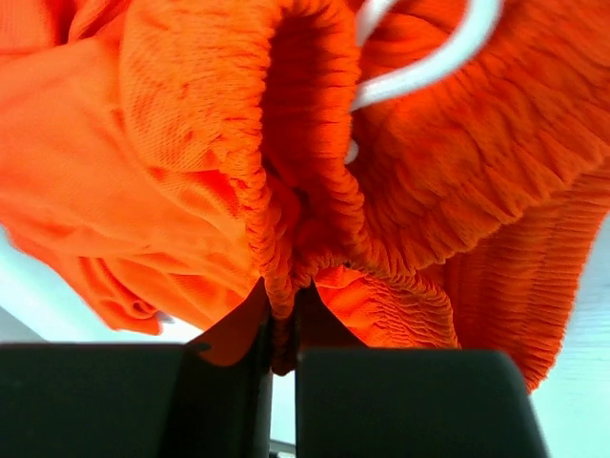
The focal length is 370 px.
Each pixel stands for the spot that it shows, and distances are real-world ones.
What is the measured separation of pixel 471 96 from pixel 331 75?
0.146 feet

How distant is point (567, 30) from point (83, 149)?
0.639ft

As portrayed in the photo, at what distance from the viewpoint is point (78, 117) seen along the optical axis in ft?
0.544

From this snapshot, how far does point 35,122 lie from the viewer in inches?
7.06

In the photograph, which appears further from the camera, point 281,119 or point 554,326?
point 554,326

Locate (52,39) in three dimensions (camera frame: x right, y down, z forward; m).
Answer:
(-0.113, -0.087, 0.166)

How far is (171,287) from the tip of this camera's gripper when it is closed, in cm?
11.7

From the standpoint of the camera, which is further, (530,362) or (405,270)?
(530,362)

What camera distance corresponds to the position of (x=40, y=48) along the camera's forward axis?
16.7 centimetres

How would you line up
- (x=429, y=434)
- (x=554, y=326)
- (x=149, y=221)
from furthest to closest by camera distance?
(x=149, y=221)
(x=554, y=326)
(x=429, y=434)

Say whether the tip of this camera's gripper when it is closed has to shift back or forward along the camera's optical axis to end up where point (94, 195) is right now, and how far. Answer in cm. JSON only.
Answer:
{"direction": "forward", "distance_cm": 4.2}

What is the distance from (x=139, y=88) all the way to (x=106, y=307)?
0.209m

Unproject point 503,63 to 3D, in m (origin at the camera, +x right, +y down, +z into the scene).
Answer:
(0.059, -0.051, 0.109)

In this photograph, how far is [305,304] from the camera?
0.104m

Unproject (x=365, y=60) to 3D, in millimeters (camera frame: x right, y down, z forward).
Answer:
(19, -54, 116)

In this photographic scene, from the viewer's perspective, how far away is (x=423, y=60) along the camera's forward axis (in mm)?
110

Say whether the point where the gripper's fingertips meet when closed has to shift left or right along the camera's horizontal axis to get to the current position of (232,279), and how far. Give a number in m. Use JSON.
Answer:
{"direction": "left", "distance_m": 0.033}

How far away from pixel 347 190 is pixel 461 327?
0.315 feet

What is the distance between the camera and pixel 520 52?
0.107 meters

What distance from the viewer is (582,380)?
186 mm

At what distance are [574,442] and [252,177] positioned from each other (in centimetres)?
26.1

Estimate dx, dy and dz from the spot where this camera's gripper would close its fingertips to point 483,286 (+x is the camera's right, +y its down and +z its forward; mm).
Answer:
(81, 5, 6)

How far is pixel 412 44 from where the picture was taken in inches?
4.42

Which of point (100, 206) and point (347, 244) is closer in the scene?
point (347, 244)

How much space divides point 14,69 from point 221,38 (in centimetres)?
13.8

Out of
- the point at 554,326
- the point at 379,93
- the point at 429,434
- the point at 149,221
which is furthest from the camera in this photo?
the point at 149,221

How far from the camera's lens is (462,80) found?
0.113 m
